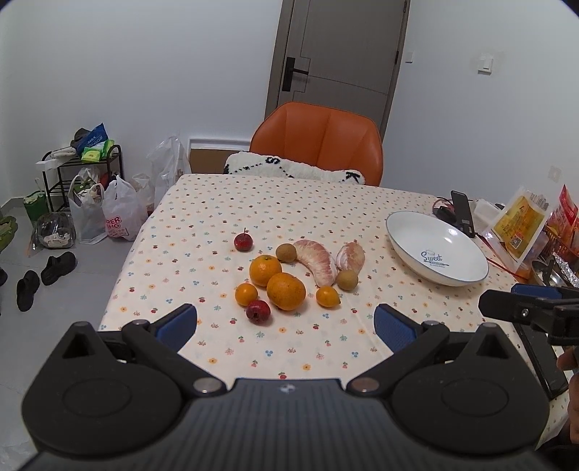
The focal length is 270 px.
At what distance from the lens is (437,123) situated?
124.8 cm

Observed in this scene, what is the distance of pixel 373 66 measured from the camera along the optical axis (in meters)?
1.514

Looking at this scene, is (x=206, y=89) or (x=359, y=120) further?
(x=206, y=89)

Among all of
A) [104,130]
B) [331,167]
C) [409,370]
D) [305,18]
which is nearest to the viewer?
[409,370]

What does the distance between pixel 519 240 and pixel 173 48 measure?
1.921 meters

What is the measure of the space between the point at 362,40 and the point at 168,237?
1828 mm

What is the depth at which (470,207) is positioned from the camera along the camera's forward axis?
0.588 m

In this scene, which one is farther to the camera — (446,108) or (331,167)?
(446,108)

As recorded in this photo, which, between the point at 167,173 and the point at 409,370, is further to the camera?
the point at 167,173

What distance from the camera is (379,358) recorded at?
256 mm

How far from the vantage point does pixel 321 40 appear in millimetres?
1379

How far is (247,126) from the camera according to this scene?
1666mm

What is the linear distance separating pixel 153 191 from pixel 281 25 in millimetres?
1342

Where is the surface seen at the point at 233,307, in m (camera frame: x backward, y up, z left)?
(-0.290, -0.071, 0.060)

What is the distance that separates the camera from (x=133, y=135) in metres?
1.526

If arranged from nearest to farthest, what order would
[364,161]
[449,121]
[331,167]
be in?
[364,161], [331,167], [449,121]

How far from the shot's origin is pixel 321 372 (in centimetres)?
23.7

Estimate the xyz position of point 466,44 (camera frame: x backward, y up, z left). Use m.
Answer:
(-0.882, 1.040, -0.940)

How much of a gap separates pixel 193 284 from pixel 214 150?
1.528 m

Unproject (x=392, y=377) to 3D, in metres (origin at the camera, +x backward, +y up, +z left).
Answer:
(-0.062, -0.036, -0.028)

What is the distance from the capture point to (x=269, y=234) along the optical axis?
1.387 ft

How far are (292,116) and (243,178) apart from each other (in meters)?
0.465

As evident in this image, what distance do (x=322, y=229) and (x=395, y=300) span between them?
0.179 metres
